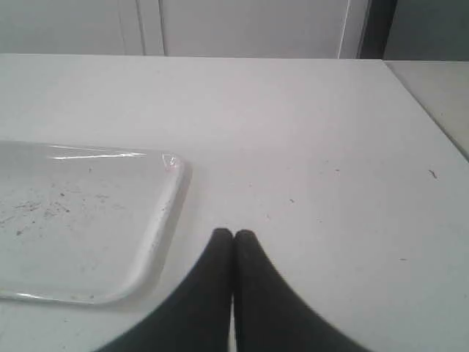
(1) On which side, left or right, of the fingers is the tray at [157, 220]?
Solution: left
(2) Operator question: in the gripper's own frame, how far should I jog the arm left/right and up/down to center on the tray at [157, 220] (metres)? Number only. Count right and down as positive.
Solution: -0.07, 0.10
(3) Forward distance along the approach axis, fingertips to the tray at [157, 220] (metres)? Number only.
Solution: 0.20
